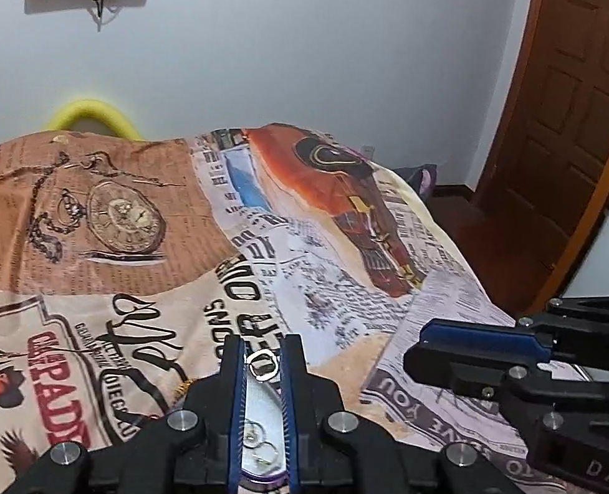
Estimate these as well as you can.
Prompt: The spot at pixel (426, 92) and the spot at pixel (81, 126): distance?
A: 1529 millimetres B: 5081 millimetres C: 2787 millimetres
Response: A: 1529 millimetres

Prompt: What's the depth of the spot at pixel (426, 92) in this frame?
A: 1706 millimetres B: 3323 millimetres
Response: A: 1706 millimetres

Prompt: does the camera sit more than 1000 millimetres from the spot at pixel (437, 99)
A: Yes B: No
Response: A: Yes

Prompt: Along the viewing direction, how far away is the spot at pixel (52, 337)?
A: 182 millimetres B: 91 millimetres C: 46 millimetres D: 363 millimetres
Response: D: 363 millimetres

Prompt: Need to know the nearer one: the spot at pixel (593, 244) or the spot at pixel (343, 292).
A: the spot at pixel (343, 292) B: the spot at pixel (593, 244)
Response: A: the spot at pixel (343, 292)

